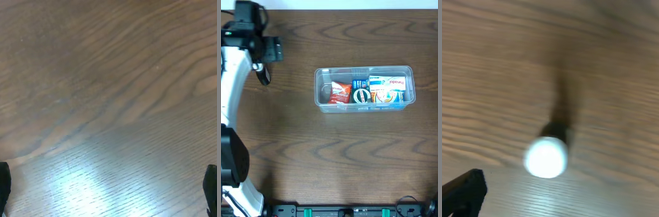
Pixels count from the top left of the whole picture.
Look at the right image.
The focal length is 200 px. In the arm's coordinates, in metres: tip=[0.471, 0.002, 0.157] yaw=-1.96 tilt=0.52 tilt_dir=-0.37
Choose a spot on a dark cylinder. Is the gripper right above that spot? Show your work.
Dark cylinder: pixel (547, 155)
Going straight down, the gripper lands at: (569, 156)
Gap right in the image ~ -0.016 m
Gap up in the image ~ 0.003 m
Image right, in the arm's axes = (cos(yaw), sin(yaw)) = (cos(-1.96), sin(-1.96)) = (-0.379, -0.925)
Image up, in the arm's axes = (-sin(yaw), cos(yaw)) = (0.925, -0.379)
Move = gap right * image right + gap up * image up = -0.016 * (-0.379, -0.925) + 0.003 * (0.925, -0.379) = (0.009, 0.014) m
Goal = tip + move = (0.471, 0.002) + (0.009, 0.014) = (0.480, 0.016) m
Distance to move = sqrt(0.009**2 + 0.014**2) = 0.017 m
Lined up (within 0.02 m)? 0.017 < 0.02, so yes
